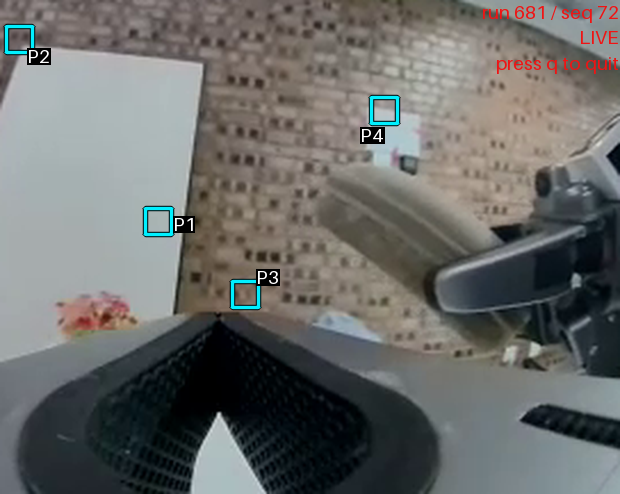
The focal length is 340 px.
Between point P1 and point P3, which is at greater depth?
Point P3.
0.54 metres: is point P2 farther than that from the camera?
Yes.
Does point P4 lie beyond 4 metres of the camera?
No.
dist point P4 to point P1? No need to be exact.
1.2 metres.
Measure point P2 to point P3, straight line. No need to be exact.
1.6 metres.
